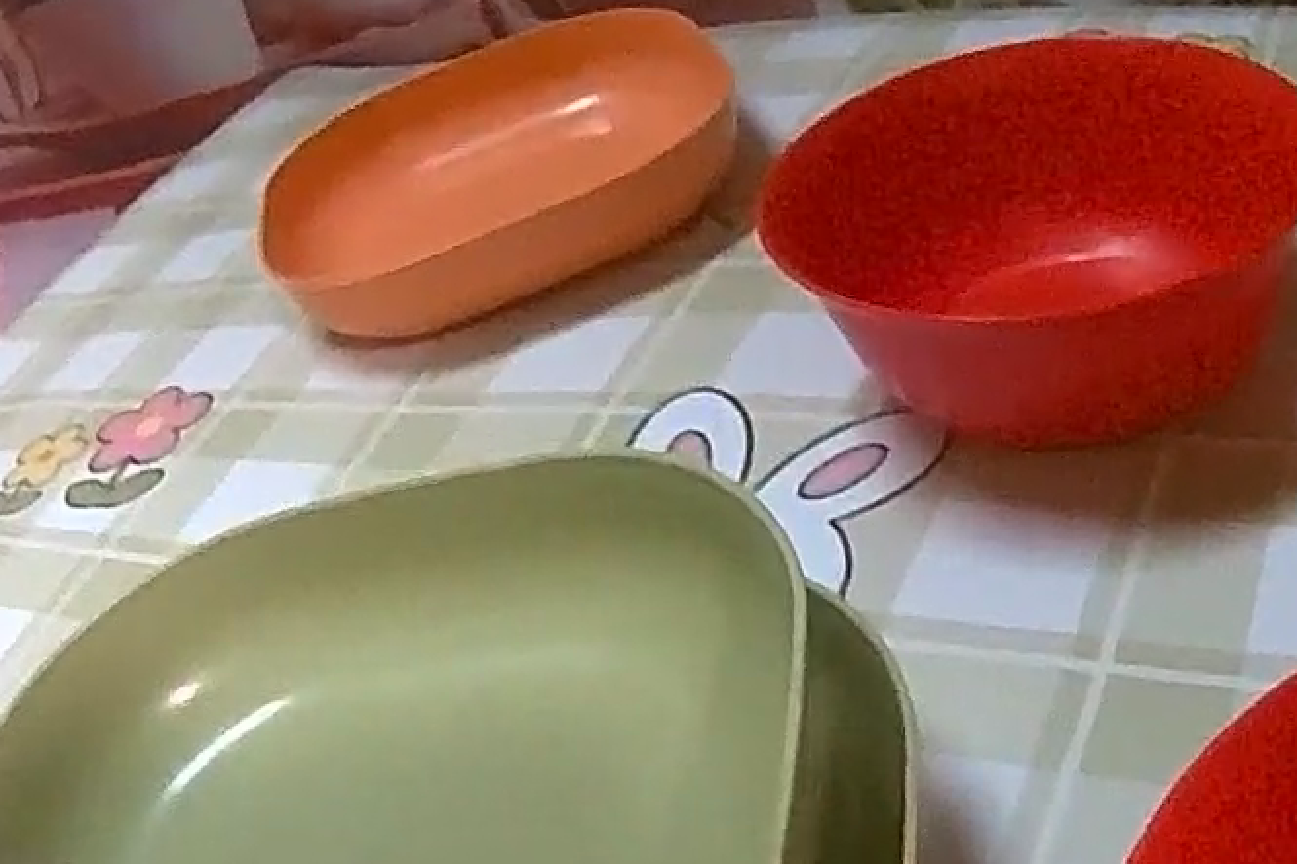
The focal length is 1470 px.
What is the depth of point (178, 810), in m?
0.22
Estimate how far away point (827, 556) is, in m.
0.29
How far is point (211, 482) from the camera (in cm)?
38.0
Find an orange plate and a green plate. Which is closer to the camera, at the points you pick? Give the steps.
Orange plate: pixel (564, 145), depth: about 45.1 cm
Green plate: pixel (400, 744), depth: about 21.8 cm
Compare the depths: 21.8 < 45.1
Closer: green plate
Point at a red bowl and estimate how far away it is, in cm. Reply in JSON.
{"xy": [1040, 240], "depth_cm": 32.5}
